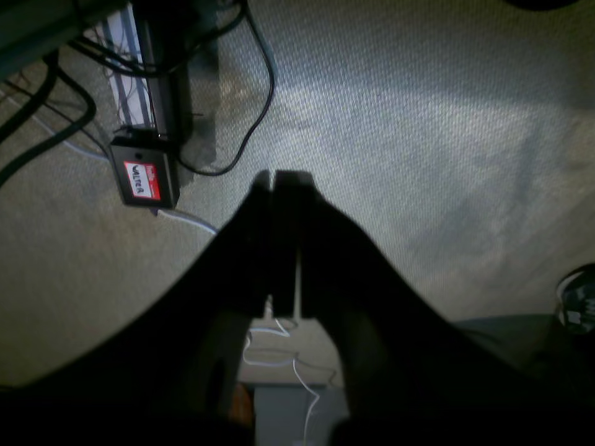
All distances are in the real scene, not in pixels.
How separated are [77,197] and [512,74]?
0.837 metres

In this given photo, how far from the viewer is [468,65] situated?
54.4 centimetres

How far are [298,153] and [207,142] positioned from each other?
0.168 metres

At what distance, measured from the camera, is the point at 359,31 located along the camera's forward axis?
508 millimetres

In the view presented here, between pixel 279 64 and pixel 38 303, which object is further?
pixel 38 303

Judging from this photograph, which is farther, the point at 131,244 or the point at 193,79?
the point at 131,244

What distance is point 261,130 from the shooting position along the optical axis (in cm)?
60.3

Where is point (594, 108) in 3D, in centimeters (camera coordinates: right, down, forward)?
(51.7, -20.0, 59.6)

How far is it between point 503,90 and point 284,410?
115.5 cm

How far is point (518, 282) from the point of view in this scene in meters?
0.899

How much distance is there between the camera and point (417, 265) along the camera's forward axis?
2.775 ft

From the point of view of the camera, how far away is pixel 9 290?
34.35 inches

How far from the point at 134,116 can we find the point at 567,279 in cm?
106.4

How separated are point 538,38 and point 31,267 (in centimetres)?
113.4

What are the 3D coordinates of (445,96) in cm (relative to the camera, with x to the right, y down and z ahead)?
(24.8, -21.2, 57.5)

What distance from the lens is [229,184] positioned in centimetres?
67.6

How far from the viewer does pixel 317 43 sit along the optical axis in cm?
51.6

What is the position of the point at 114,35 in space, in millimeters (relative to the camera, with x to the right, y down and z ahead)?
(-246, -253, 451)

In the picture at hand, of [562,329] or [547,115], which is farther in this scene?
[562,329]

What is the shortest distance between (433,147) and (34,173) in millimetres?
771

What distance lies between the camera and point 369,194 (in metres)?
0.699
